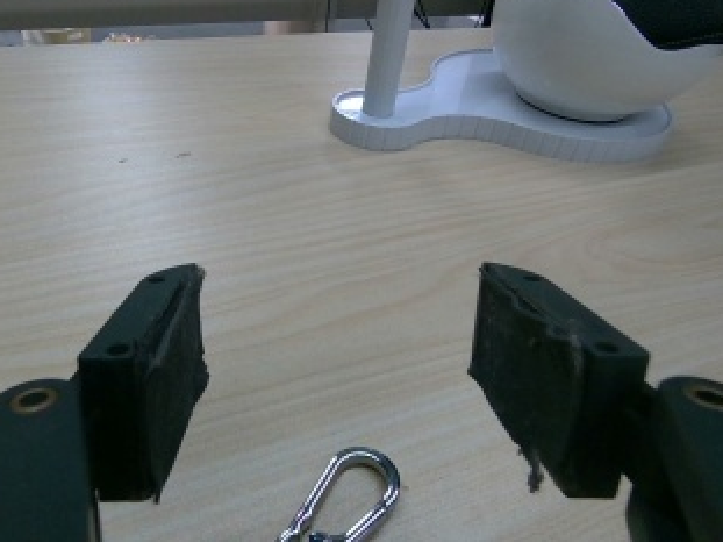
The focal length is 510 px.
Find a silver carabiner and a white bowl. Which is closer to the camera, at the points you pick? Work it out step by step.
Silver carabiner: pixel (359, 454), depth ≈ 15.4 cm
White bowl: pixel (582, 63), depth ≈ 29.1 cm
Compare the depths: 15.4 < 29.1
Answer: silver carabiner
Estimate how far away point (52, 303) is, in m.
0.195
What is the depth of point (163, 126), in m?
0.314
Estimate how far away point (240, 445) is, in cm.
15.7
